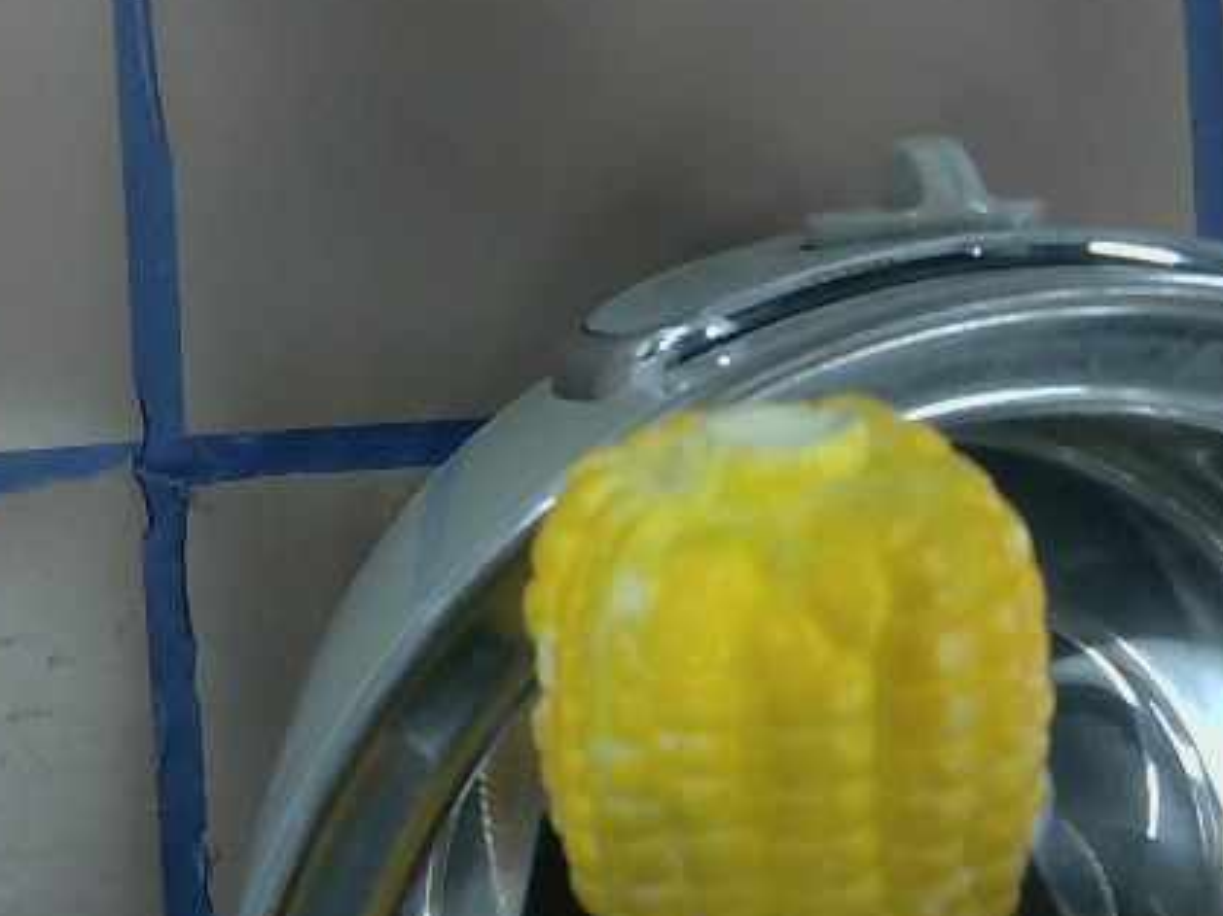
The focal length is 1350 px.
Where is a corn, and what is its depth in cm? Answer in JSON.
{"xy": [786, 596], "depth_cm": 12.1}
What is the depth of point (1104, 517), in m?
0.255
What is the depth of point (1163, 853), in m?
0.277
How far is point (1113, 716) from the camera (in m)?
0.274
